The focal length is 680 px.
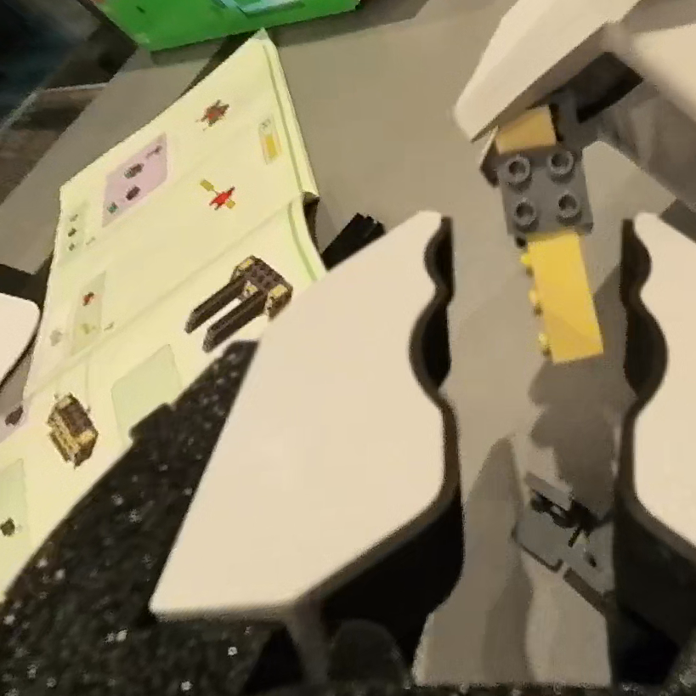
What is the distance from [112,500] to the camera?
8.3 cm

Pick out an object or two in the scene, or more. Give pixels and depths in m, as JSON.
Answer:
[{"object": "pale-green paper instruction booklet", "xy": [177, 248], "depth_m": 0.381}]

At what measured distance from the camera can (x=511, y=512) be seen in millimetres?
186

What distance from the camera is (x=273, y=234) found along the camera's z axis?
0.978 feet

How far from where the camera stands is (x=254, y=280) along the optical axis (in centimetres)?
29.2

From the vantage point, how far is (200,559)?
7.5cm
